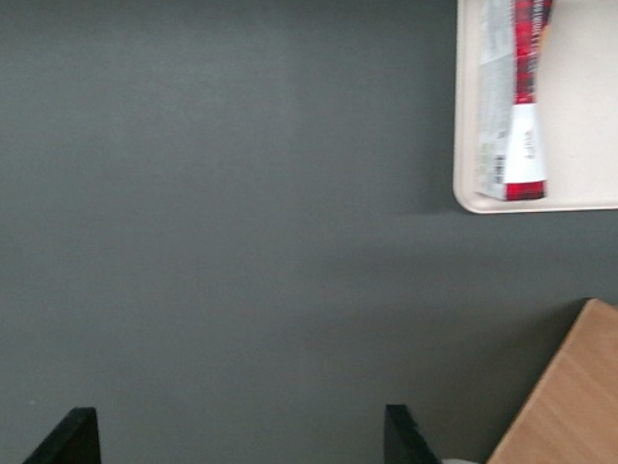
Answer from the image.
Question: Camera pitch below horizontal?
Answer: 79 degrees

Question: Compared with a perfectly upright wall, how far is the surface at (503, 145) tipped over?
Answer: 2 degrees

